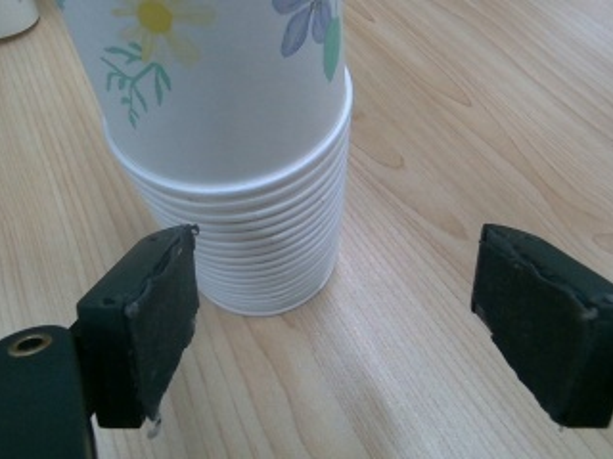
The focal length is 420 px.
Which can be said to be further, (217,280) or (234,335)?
(234,335)

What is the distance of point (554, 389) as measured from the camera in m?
0.07

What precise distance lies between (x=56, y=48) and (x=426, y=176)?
0.26 metres

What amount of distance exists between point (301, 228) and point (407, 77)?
17.3cm

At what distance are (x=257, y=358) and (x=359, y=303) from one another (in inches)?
1.99

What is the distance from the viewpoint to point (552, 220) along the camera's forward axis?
20.7cm

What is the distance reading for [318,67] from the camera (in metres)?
0.09

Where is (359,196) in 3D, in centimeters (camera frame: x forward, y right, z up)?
(21.7, 2.7, 1.7)

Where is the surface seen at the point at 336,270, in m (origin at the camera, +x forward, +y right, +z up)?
(0.196, 0.014, -0.019)

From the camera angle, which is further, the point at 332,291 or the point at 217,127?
the point at 332,291

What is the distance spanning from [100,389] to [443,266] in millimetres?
161

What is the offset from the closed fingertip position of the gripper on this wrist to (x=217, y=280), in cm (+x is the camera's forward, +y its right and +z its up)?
(4.4, -4.1, -1.3)

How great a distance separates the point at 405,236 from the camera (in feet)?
0.67

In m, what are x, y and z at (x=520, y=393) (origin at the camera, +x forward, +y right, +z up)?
(0.167, 0.086, -0.066)

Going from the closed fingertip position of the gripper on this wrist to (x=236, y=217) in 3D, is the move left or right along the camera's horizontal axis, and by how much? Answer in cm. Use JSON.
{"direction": "left", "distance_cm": 2.7}

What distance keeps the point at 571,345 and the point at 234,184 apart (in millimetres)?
77

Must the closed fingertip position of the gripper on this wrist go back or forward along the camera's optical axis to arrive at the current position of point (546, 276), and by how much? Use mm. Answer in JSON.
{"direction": "back", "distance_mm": 37}

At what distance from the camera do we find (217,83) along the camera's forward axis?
0.08 meters

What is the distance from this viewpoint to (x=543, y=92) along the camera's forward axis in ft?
0.83

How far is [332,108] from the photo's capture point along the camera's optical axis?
105 mm

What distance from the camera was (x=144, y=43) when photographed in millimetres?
74

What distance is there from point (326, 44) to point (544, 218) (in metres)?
0.17

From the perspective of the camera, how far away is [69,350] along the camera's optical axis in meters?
0.06

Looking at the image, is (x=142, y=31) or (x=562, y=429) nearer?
(x=142, y=31)

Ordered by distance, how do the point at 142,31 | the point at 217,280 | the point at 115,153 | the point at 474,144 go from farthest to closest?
the point at 474,144 → the point at 217,280 → the point at 115,153 → the point at 142,31

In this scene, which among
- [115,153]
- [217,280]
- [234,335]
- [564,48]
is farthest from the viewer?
[564,48]

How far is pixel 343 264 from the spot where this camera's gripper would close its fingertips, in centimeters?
8.6
